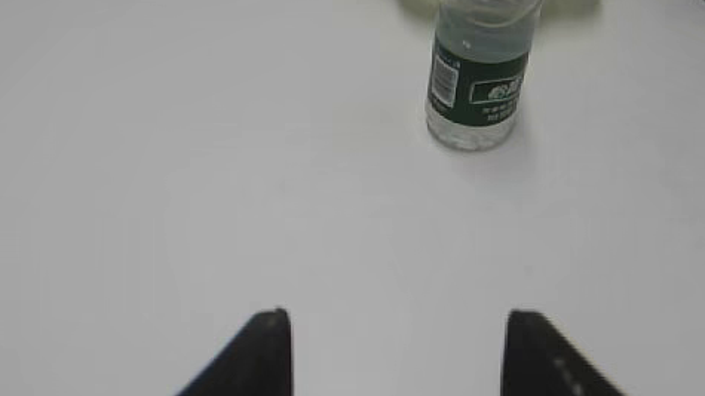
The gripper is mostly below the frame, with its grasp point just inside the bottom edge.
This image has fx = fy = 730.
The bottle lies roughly 306 millimeters from the fingertips.
